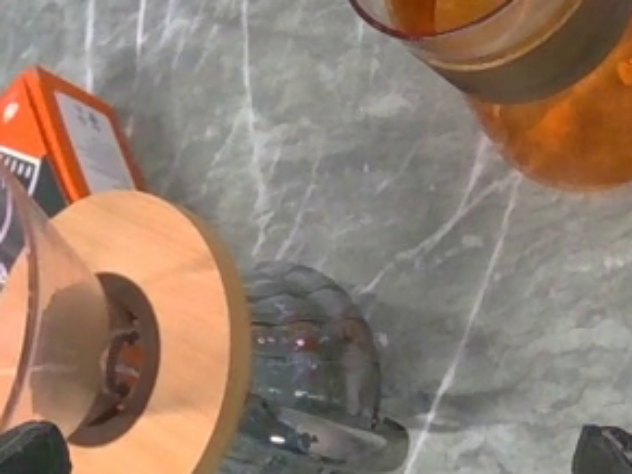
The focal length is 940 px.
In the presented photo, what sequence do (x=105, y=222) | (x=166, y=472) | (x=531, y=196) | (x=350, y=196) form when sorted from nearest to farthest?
(x=166, y=472) → (x=105, y=222) → (x=531, y=196) → (x=350, y=196)

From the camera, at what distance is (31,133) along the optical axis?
0.45 meters

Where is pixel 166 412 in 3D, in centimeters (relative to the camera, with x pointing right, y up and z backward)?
(-4.9, -5.7, -30.5)

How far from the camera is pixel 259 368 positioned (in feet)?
1.06

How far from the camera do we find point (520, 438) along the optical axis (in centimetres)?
34.7

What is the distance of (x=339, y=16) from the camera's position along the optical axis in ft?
1.44

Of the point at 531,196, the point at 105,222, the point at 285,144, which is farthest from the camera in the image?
the point at 285,144

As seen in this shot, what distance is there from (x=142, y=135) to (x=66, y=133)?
0.164 ft

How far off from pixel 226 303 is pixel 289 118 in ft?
0.53

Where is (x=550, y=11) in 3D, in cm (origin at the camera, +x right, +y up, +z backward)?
(6.3, 5.9, -25.5)

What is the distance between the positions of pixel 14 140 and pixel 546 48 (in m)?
0.28

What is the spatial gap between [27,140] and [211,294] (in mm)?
190

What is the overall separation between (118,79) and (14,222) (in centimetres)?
26.6

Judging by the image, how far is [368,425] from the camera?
0.36m

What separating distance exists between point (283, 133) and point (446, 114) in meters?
0.08

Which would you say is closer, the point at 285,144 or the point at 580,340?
the point at 580,340

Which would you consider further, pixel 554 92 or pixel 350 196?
pixel 350 196

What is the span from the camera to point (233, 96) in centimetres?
46.6

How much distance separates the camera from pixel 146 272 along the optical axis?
323mm

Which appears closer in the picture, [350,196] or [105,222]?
[105,222]

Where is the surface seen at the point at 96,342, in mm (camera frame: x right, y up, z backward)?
(-70, -34, -301)

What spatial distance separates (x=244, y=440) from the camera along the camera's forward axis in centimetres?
31.5

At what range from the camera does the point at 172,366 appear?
308 millimetres
